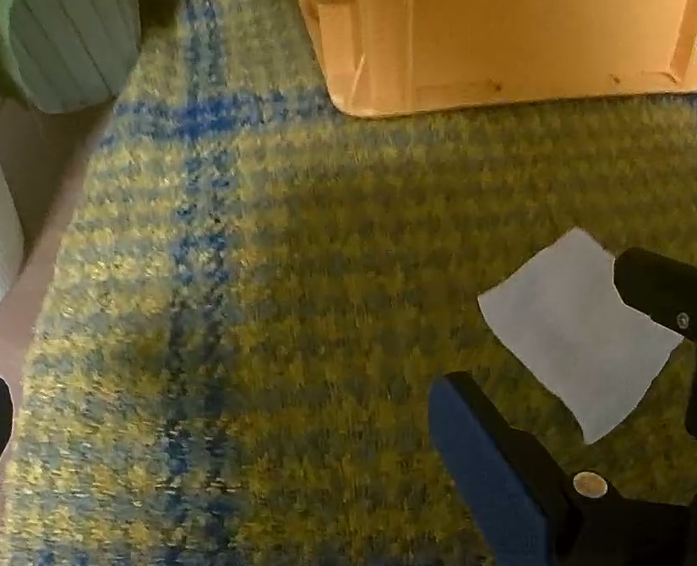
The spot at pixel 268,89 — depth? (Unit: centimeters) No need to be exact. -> 31 cm
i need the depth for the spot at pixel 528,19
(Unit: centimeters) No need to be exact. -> 26 cm
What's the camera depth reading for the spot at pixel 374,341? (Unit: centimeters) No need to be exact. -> 21 cm
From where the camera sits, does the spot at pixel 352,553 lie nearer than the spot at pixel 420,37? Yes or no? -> Yes
